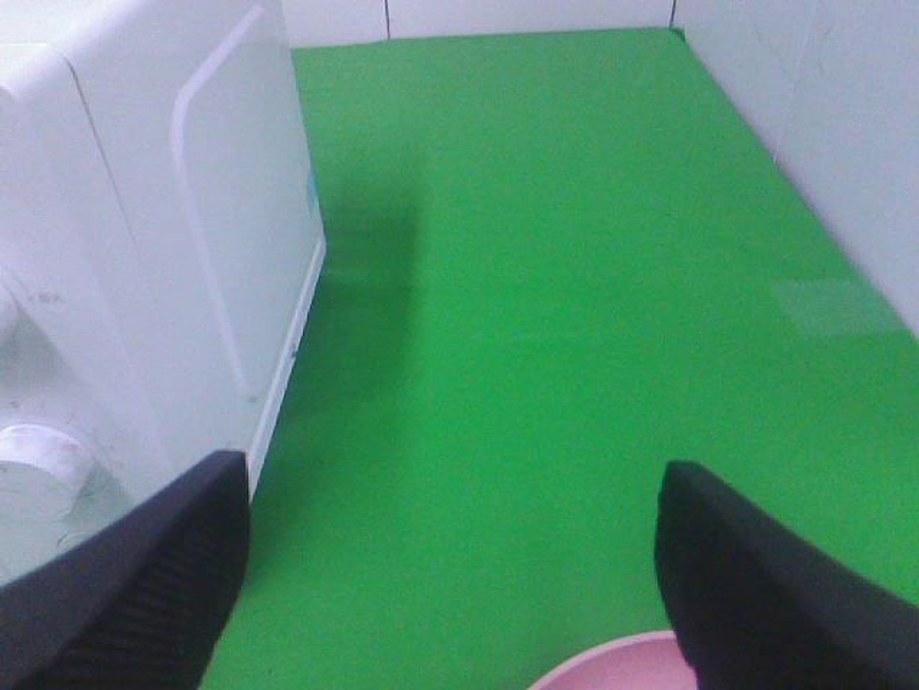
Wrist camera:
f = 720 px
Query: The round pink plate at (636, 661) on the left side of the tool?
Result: No
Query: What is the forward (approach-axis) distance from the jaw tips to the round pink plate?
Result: Around 12.0 cm forward.
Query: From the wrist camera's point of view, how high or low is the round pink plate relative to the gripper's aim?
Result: I'd say 16.1 cm down.
